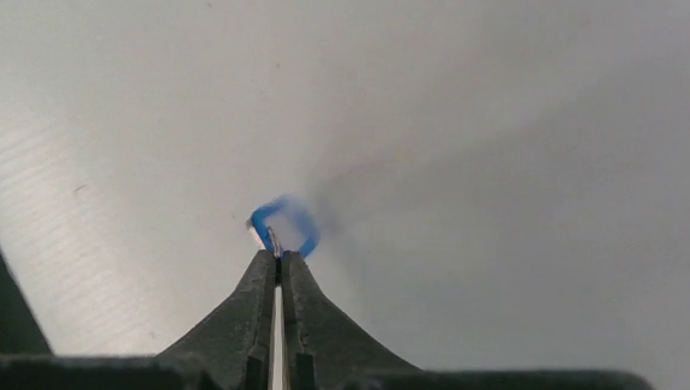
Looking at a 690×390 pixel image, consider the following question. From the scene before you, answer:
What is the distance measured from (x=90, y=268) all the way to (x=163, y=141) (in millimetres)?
60

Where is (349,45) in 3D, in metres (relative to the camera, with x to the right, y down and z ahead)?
(0.001, -0.062, 0.215)

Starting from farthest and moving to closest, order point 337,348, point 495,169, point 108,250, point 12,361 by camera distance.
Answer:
point 495,169
point 108,250
point 337,348
point 12,361

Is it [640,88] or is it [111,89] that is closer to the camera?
[111,89]

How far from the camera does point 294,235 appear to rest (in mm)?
209

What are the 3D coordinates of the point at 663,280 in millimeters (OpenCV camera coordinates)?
(131, 36, 230)

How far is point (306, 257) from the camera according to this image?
21.0 cm

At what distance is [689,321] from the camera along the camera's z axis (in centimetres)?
23.1

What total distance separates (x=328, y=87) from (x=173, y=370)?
18.9 cm

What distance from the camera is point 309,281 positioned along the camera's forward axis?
0.12m

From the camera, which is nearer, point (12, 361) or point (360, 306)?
point (12, 361)

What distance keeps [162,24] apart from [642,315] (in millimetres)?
232

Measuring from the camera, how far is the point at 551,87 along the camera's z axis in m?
0.23

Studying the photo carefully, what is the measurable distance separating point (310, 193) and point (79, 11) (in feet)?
0.40

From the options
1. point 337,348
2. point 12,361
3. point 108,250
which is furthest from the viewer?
point 108,250

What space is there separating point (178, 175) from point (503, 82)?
14.0 centimetres

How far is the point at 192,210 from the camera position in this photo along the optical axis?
0.20 metres

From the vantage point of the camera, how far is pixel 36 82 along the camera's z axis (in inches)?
7.79

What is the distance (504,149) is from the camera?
0.729 feet

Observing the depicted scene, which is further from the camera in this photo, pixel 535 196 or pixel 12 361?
pixel 535 196

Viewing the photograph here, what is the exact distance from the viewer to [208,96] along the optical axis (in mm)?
207

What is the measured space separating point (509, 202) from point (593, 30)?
0.265ft

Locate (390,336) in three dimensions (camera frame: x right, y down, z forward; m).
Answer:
(0.018, 0.058, 0.213)
